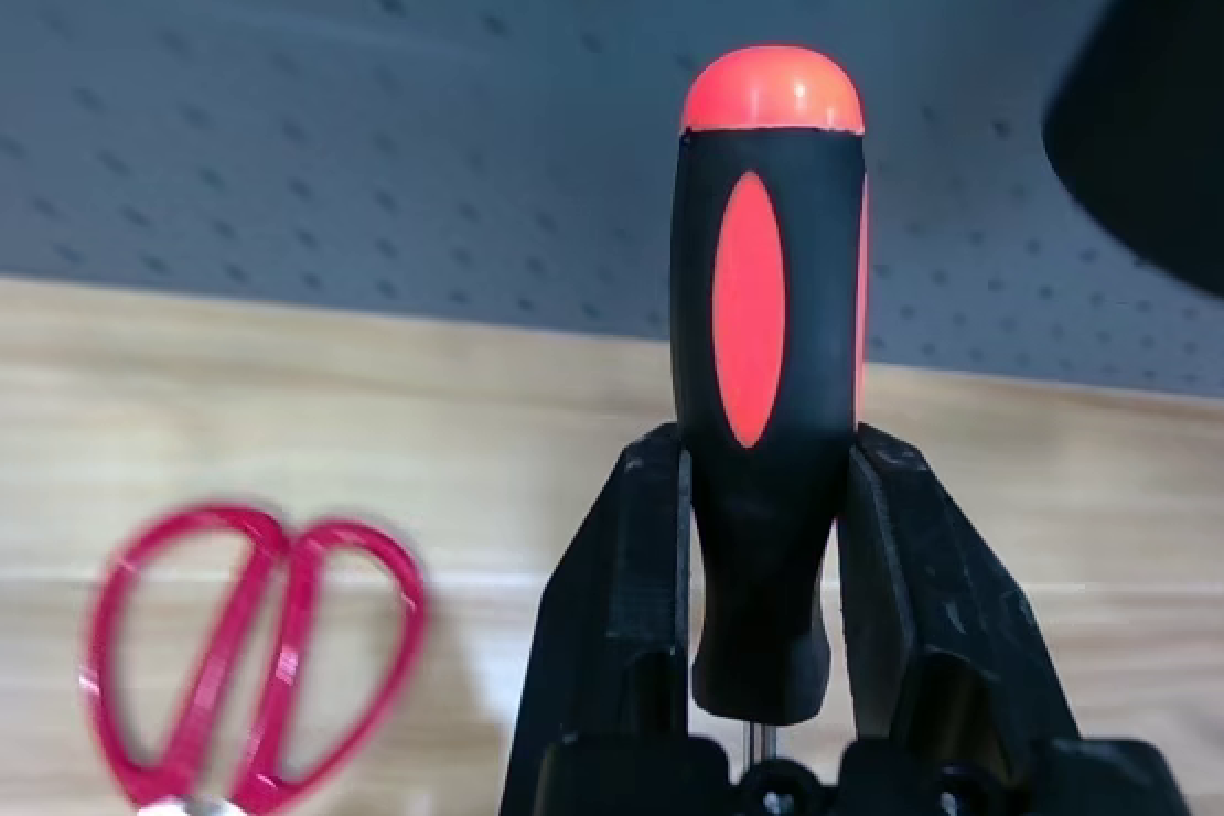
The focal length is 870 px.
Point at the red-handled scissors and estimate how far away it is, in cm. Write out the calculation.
Pixel: (208, 695)
Edges: (102, 587), (316, 781)
Size in the image = √((316 − 102)² + (781 − 587)²) = 289 px
Real size ≈ 8.5 cm
Distance from the camera = focal length × real size / size in the image = 870 × 8.5 / 289 = 25.6 cm
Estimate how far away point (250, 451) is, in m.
0.285
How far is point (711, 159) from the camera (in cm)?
10.5
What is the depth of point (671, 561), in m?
0.089
